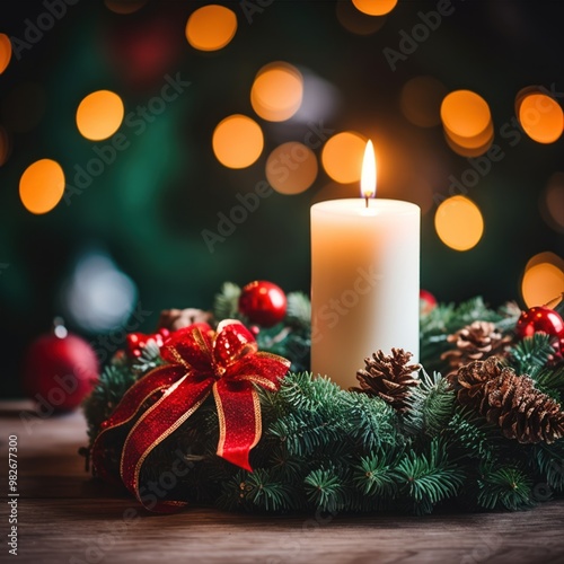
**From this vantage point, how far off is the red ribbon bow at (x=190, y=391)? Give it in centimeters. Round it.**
82 centimeters.

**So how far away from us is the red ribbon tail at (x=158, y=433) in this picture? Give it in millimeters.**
800 millimeters.

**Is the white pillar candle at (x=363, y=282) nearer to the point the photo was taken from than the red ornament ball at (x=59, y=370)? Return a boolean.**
True

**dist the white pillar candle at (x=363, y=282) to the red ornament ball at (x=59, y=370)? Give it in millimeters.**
305 millimeters.

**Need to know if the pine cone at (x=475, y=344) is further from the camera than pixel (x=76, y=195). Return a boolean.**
False

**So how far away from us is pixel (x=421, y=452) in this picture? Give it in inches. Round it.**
31 inches.

